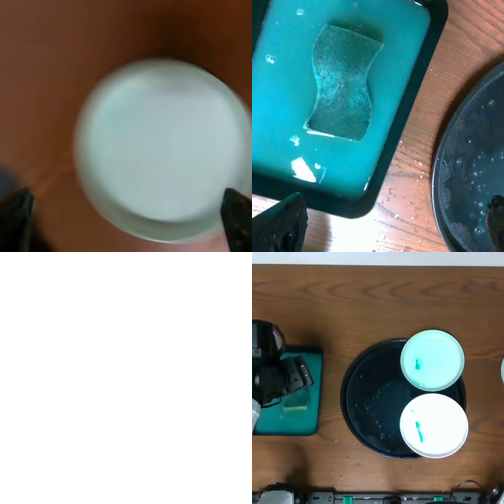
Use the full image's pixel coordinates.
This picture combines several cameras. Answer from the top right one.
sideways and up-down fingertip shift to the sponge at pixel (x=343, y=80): left 59 millimetres, then up 7 millimetres
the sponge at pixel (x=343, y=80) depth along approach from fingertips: 176 millimetres
